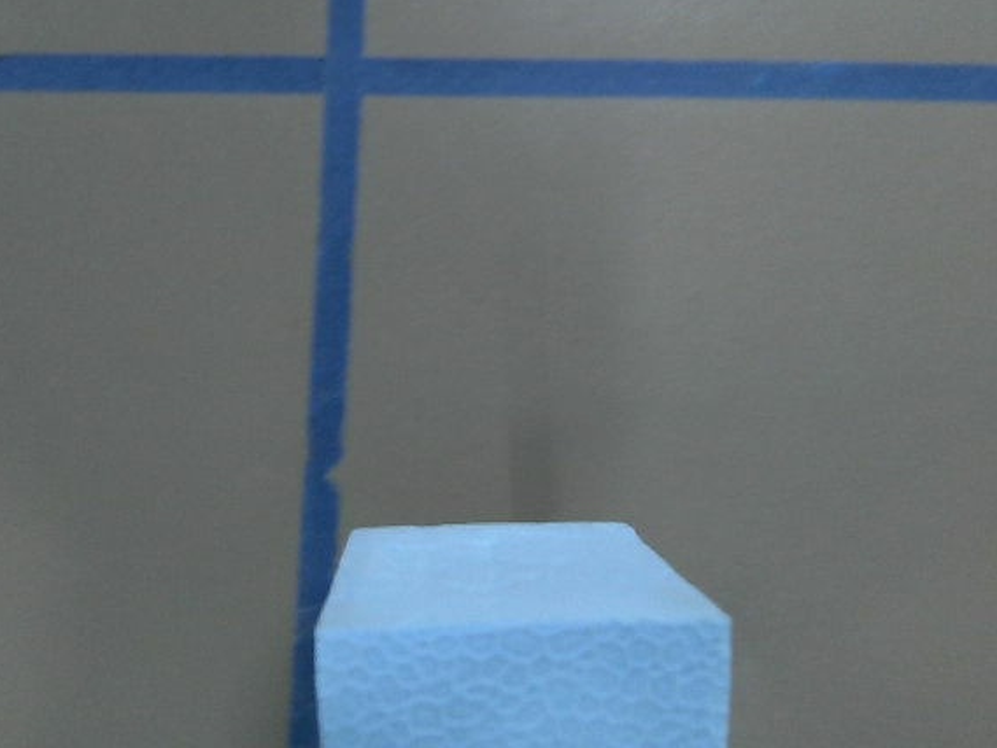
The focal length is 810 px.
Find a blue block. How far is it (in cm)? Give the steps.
Pixel: (491, 635)
Endpoints: (316, 635), (729, 635)
Span in pixels = 729 - 316 = 413 px
Actual span ≈ 5.7 cm
Distance from the camera = focal length · actual span / span in pixels = 810 · 5.7 / 413 = 11.2 cm
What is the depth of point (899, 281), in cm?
20.8
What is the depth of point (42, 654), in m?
0.203
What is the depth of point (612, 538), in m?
0.149
